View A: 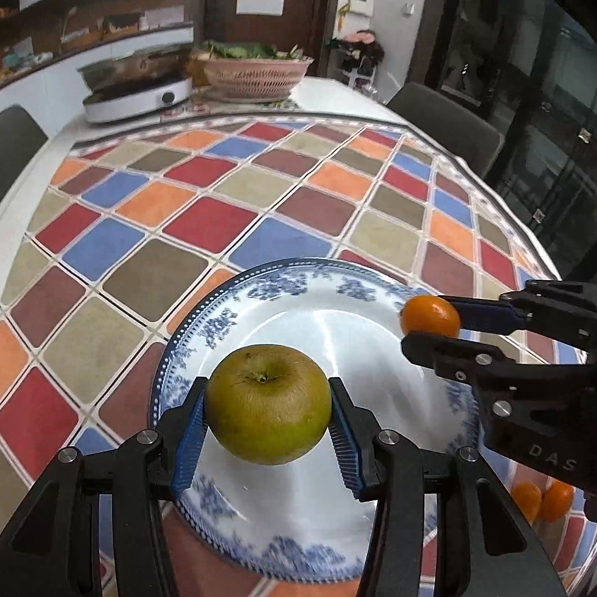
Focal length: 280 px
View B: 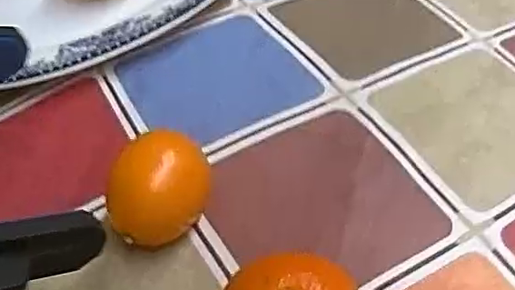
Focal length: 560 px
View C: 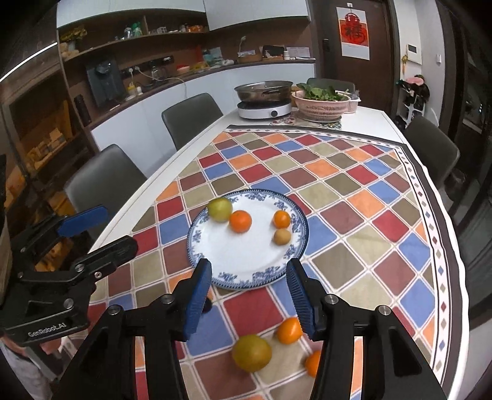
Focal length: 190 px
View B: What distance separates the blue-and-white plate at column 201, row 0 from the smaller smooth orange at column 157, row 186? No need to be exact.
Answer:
Best guess: 11cm.
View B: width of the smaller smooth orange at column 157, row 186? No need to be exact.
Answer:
Somewhere near 3cm.
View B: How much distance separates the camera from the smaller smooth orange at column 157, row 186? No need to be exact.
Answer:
It's roughly 16cm from the lens.
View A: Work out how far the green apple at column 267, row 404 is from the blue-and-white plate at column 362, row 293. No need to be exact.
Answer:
They're about 14cm apart.
